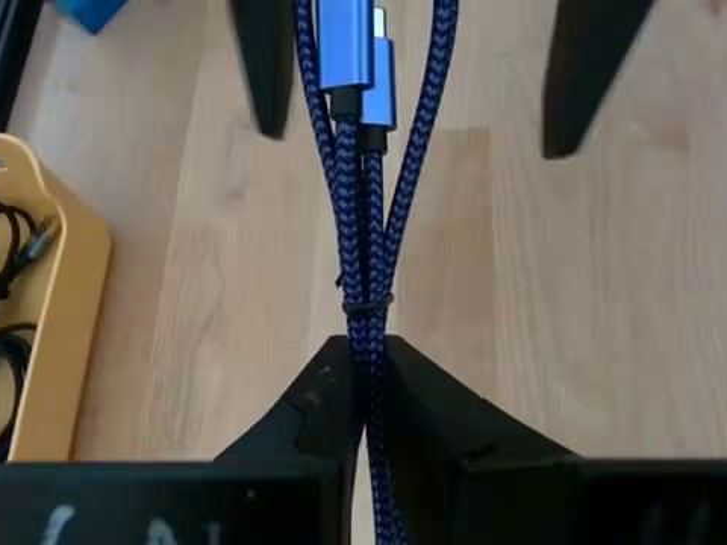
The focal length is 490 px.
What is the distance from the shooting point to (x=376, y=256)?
0.098 metres

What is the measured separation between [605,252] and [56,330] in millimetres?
273

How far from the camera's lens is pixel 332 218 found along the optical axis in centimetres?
27.2

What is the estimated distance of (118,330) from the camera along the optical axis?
0.917ft

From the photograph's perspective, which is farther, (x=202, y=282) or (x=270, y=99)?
(x=202, y=282)

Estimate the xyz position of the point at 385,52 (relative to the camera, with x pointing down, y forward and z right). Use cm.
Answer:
(-4.2, 9.3, 0.4)

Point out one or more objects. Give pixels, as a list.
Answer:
- short purple-blue USB-C cable [359,197]

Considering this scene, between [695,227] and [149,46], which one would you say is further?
[149,46]

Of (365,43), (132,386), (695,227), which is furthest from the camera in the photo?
(132,386)

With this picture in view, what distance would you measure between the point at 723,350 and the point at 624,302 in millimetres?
41

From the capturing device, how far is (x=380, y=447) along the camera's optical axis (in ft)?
0.312

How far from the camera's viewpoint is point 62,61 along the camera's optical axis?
35.6cm

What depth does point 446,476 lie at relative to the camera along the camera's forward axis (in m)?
0.065

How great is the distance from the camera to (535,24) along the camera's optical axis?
0.281 m

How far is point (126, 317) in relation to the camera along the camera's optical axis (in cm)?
28.1

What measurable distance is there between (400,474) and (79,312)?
0.777ft

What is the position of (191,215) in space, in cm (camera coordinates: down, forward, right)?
(-3.5, 29.2, -10.5)

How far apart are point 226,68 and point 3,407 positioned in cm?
25.2
